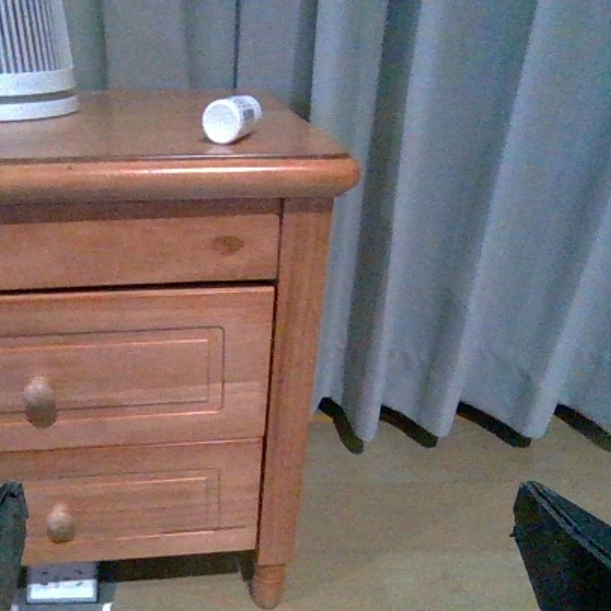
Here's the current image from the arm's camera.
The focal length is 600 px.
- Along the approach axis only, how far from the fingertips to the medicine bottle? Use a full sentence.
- In the pointing direction, the distance still to close between the jaws and the medicine bottle is 384 millimetres.
